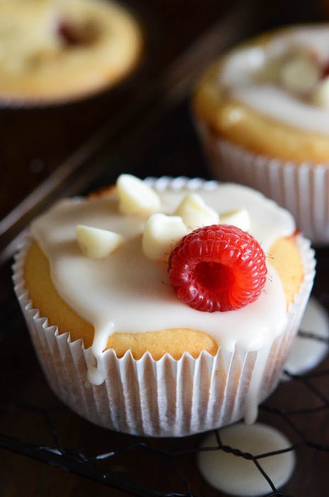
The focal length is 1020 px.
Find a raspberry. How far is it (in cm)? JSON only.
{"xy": [217, 268], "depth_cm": 22.0}
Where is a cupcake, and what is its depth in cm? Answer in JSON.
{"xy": [165, 301], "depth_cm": 22.2}
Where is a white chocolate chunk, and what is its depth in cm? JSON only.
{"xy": [162, 235], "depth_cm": 22.7}
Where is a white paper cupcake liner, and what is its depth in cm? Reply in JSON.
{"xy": [164, 378], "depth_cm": 22.3}
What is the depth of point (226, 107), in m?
0.290
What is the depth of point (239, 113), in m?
0.287
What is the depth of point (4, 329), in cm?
26.8
